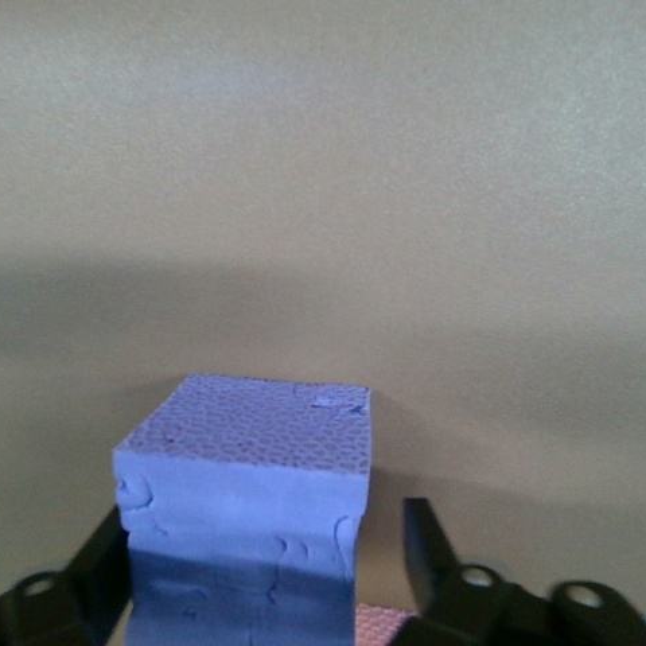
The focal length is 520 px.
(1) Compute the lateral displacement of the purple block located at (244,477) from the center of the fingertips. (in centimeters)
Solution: Left by 0.4 cm.
